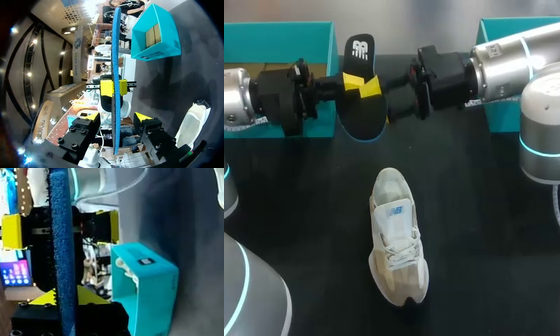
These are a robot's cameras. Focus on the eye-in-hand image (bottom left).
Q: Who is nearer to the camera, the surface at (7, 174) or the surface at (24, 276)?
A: The surface at (7, 174)
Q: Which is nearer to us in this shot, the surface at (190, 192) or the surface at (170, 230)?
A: The surface at (190, 192)
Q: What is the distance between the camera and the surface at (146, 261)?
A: 59.2 cm
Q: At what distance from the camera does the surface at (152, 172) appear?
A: 55.9 cm
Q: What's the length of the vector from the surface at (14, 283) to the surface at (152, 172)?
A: 754.4 cm
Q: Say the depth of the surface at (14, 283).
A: 654.6 cm
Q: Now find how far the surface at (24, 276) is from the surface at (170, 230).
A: 731.4 cm
